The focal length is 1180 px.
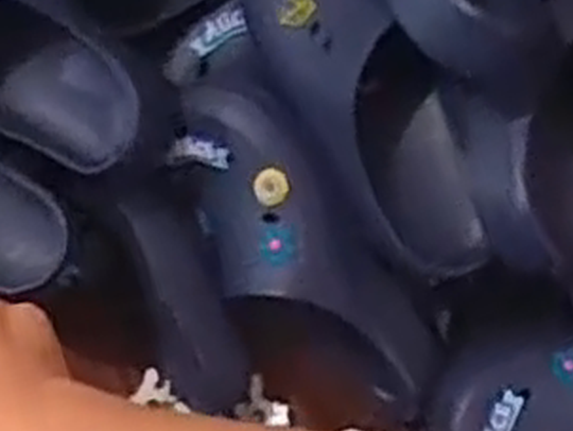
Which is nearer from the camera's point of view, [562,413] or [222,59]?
[562,413]

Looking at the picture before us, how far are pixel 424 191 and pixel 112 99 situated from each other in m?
0.226

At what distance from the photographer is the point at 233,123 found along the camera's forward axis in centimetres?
82.2

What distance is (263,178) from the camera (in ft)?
2.648

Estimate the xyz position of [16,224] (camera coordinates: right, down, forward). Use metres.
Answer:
(-0.184, 0.006, 0.803)

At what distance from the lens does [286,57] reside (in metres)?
0.844

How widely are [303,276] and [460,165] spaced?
0.132m

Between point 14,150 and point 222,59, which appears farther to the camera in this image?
point 222,59

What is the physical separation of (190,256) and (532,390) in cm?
26.0

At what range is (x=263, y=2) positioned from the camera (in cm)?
84.8

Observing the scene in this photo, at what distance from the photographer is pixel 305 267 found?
0.819 metres

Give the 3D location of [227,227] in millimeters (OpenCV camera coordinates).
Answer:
(-42, 9, 838)

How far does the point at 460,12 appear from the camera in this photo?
27.21 inches

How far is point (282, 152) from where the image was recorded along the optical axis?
0.824m

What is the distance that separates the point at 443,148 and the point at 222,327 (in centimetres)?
20.8

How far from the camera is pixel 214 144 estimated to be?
825mm

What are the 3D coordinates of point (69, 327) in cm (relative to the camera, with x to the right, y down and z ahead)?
(-16.4, 8.5, 88.8)

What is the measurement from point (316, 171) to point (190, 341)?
153mm

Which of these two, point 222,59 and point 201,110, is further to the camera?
point 222,59

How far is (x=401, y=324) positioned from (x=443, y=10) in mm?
249

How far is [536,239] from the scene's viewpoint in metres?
0.755
